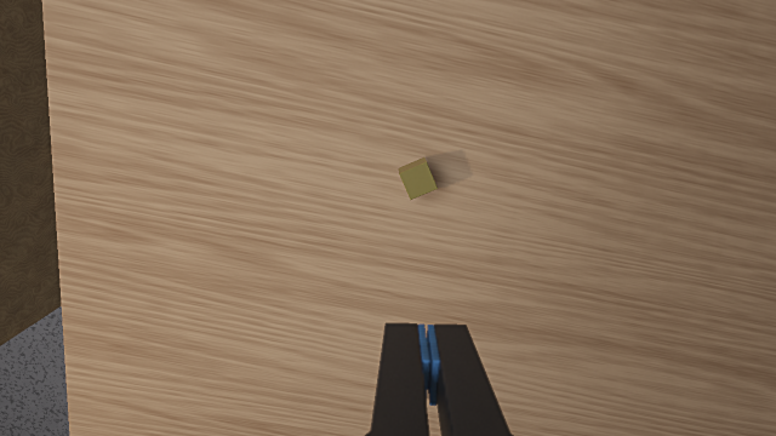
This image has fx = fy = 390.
How should I move — left/right, up/down — so the gripper aims at the point at (685, 408)?
right: 10.8 inches, then down: 9.0 inches
Which is in closer range of the fingertips, the cube at (417, 178) or the point at (275, 162)?
the cube at (417, 178)
Please say if the point at (315, 251) is on the left or right of the tool.
left
Determine if the end effector, advanced 20 inches along its pointing direction, would still be short of the point at (315, 251). Return a boolean.
false
What advance is still needed to bring the fingertips level with the point at (685, 408)?
8.3 inches
